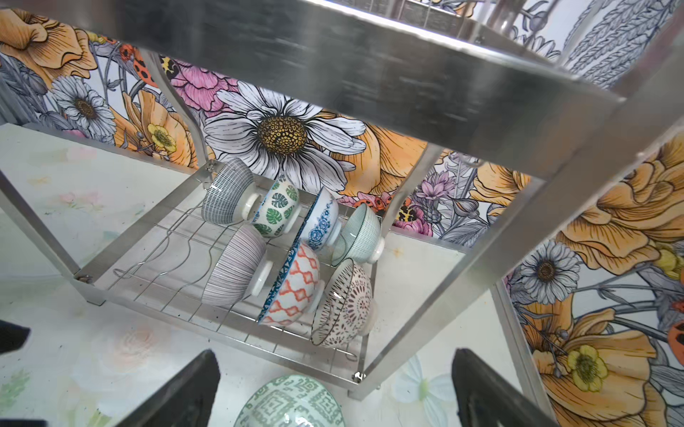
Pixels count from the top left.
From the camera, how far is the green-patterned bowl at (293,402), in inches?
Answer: 11.4 inches
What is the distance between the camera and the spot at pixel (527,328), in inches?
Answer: 19.6 inches
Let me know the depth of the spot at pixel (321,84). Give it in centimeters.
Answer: 9.2 centimeters
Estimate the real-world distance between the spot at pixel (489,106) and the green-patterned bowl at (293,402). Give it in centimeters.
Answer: 33.4 centimeters
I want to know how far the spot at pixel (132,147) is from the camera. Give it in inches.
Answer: 22.7 inches
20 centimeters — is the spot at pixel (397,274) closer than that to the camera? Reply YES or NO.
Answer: NO
